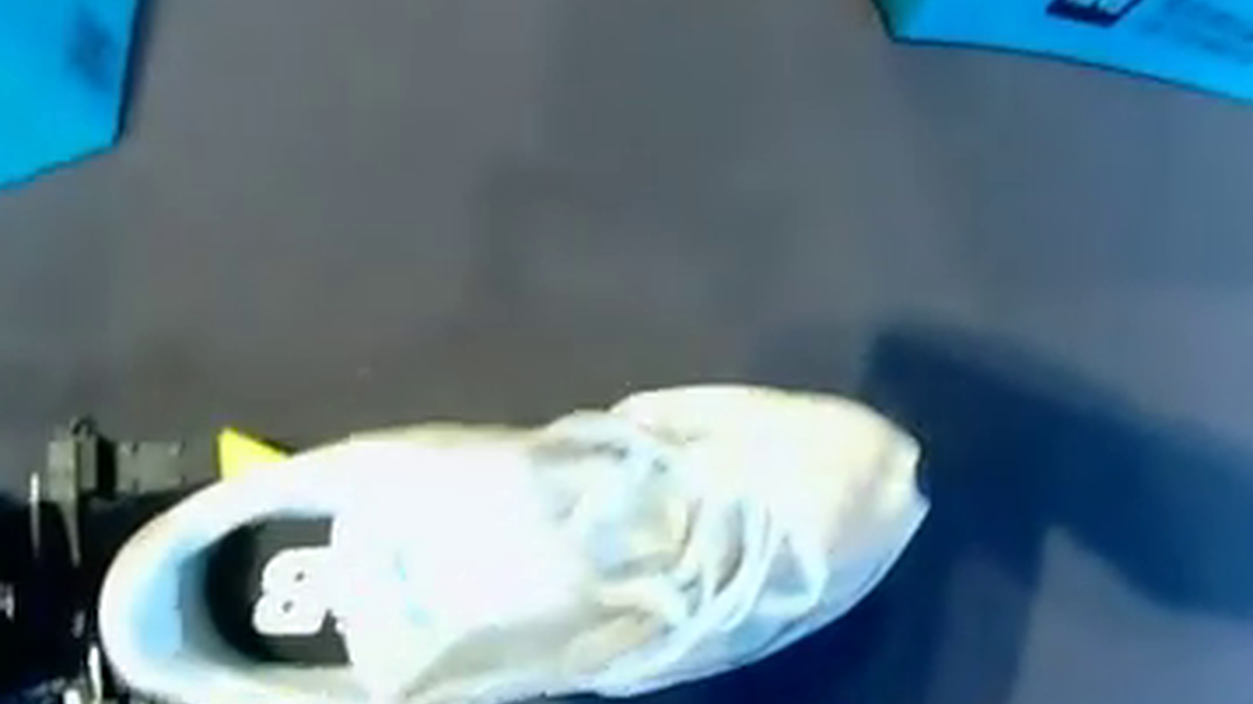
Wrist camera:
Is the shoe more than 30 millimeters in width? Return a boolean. True
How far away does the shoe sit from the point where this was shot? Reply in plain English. The shoe is at a depth of 212 millimeters.
